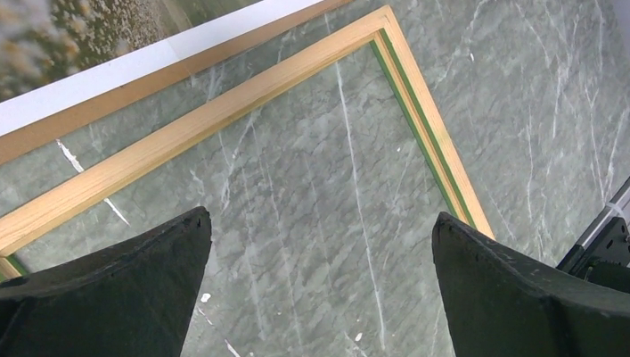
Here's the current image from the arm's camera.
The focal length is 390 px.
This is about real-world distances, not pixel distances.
dist the spot at column 397, row 333 to the spot at column 240, row 106: 25.3 cm.
viewer distance to the spot at column 240, row 106: 26.8 cm.
more remote of the spot at column 397, row 333 and the spot at column 157, row 230: The spot at column 397, row 333.
Distance (the spot at column 614, row 200, the spot at column 157, row 230): 59.5 cm.
more distant of the spot at column 68, row 271 / the spot at column 16, row 75: The spot at column 16, row 75.
distance from camera to the spot at column 614, row 200: 49.9 cm.
the spot at column 410, row 90 z-depth: 32.9 cm.
